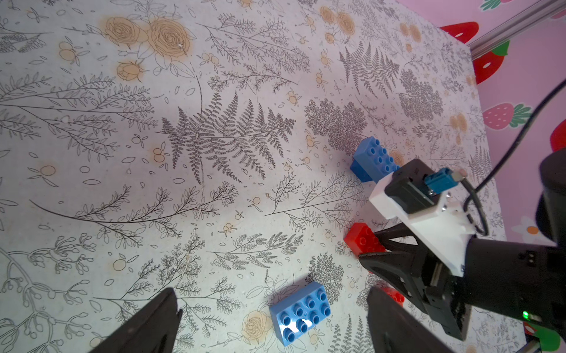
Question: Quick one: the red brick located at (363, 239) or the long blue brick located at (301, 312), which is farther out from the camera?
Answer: Between the red brick located at (363, 239) and the long blue brick located at (301, 312), the one that lies farther from the camera is the red brick.

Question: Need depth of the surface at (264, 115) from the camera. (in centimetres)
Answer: The scene depth at the surface at (264, 115) is 24.7 cm.

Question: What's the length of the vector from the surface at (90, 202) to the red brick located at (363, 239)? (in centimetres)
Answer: A string stretched from the surface at (90, 202) to the red brick located at (363, 239) would measure 28.9 cm.

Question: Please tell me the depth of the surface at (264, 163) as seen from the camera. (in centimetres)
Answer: The image puts the surface at (264, 163) at a depth of 23.7 cm.

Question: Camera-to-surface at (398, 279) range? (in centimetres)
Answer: The scene depth at the surface at (398, 279) is 22.1 cm.

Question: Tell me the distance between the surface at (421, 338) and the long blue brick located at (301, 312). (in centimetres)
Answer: The estimated distance from the long blue brick located at (301, 312) to the surface at (421, 338) is 16.7 cm.

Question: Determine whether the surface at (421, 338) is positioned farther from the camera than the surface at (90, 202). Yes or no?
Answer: no

